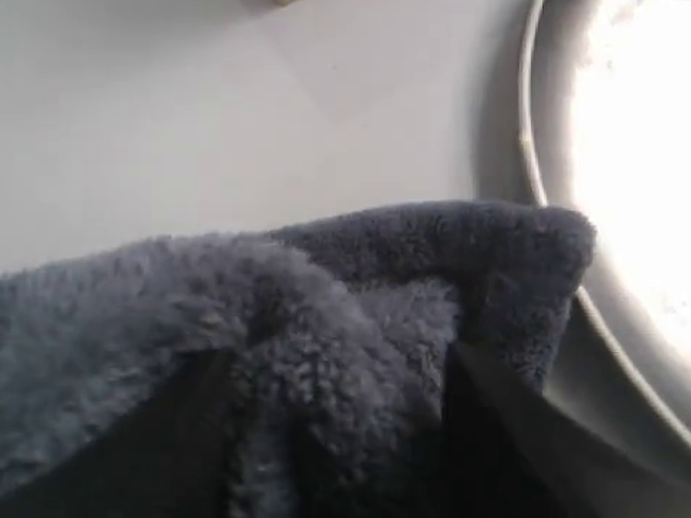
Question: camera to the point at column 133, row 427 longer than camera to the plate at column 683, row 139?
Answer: No.

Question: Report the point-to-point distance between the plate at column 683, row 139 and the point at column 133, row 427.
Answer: Approx. 19 centimeters.

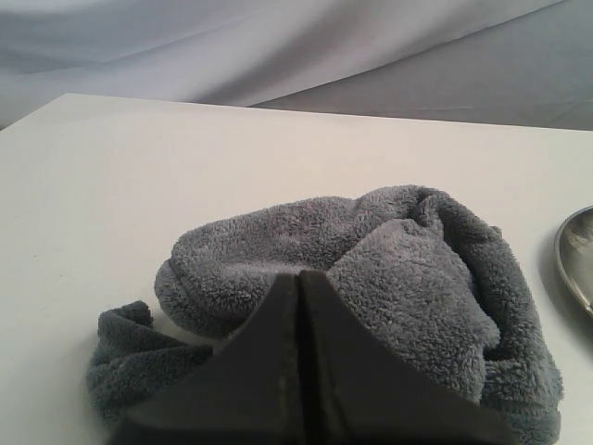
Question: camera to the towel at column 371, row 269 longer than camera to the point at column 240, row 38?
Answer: No.

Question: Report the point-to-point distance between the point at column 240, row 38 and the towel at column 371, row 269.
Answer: Approx. 93 centimeters.

